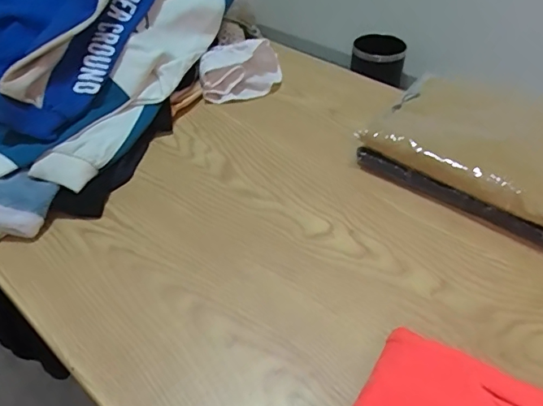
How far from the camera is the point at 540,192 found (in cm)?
46.8

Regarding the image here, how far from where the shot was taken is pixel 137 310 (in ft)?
1.419

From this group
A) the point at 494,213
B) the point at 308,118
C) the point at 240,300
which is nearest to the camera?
the point at 240,300

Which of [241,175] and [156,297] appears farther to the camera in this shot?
[241,175]

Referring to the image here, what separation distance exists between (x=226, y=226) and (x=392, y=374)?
0.233m

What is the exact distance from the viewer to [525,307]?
42.7 cm

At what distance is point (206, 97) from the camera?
706 mm

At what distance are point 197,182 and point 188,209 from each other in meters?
0.050

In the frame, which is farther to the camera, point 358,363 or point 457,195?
point 457,195

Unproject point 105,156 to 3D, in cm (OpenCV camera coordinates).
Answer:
(-20.4, -5.7, 56.4)

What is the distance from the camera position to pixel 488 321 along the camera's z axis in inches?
16.41

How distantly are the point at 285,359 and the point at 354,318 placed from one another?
7.4cm

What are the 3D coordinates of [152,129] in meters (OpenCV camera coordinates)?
(-0.162, -0.100, 0.623)

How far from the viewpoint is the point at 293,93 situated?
2.426ft

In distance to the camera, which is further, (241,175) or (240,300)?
(241,175)

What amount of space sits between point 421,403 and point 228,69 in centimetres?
54.4

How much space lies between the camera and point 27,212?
0.498m

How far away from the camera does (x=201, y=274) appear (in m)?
0.463

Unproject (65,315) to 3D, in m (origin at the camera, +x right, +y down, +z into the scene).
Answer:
(-0.194, 0.106, 0.432)

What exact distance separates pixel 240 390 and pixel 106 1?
0.528 meters

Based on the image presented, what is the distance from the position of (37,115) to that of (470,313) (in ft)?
1.729

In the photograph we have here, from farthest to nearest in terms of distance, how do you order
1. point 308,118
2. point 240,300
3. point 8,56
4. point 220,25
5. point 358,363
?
point 220,25, point 308,118, point 8,56, point 240,300, point 358,363

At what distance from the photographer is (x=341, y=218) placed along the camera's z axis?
522 mm
